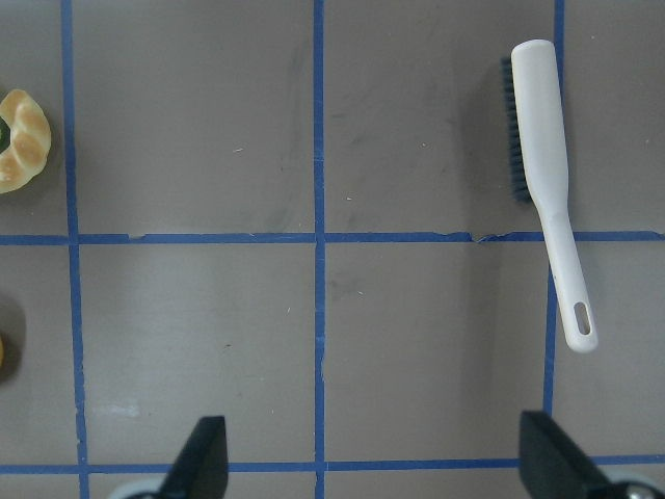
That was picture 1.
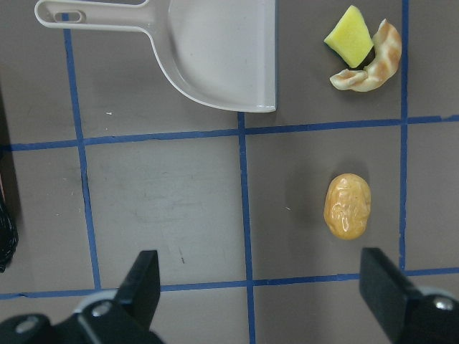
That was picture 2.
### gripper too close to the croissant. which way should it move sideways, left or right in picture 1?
right

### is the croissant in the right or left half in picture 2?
right

